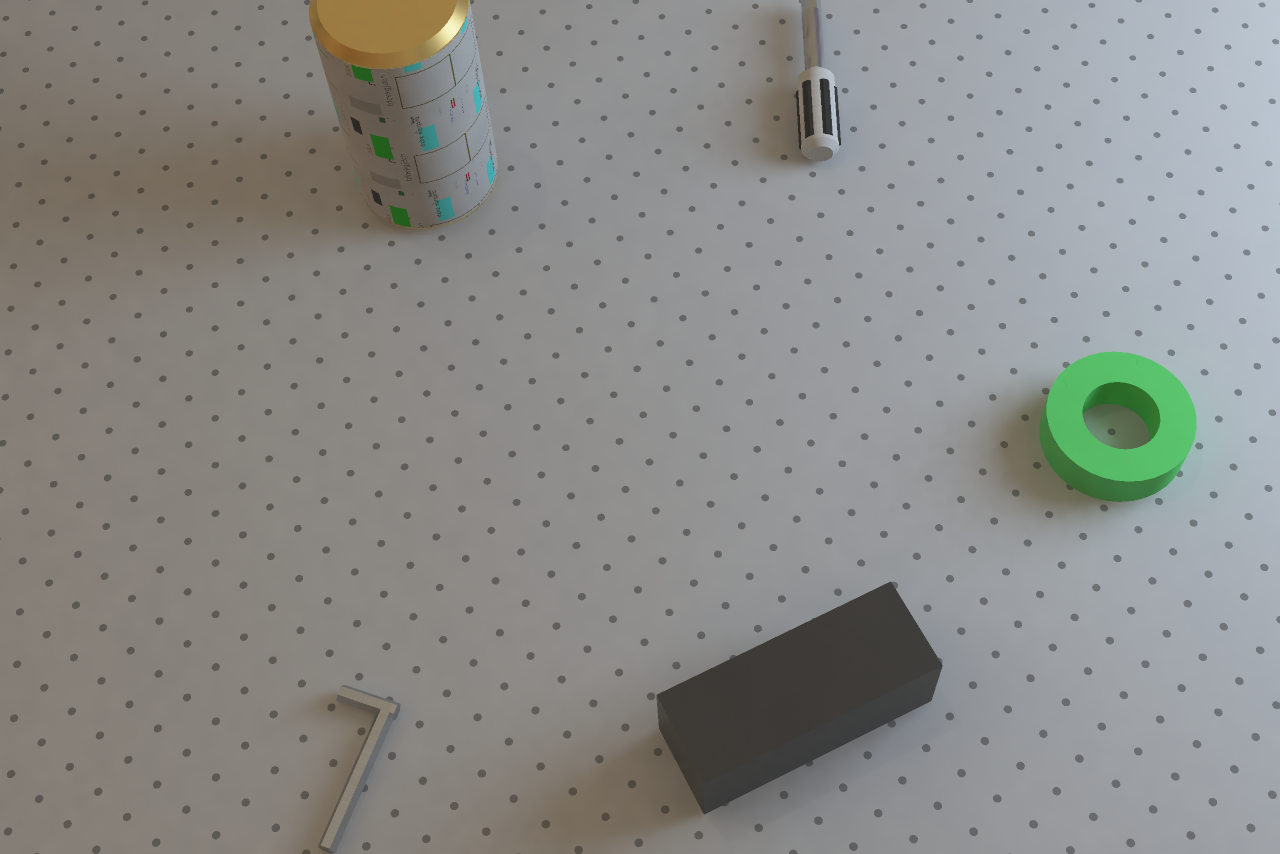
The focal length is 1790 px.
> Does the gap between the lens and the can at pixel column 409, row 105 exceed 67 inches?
nope
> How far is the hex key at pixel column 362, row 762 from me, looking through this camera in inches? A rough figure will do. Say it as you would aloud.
twenty-eight inches
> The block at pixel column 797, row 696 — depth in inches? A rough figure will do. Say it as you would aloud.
twenty-six inches
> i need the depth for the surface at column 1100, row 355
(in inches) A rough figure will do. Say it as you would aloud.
thirty inches
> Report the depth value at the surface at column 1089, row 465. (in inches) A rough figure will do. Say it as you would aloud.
twenty-nine inches
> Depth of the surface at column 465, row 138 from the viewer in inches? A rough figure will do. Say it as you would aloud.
thirty-one inches
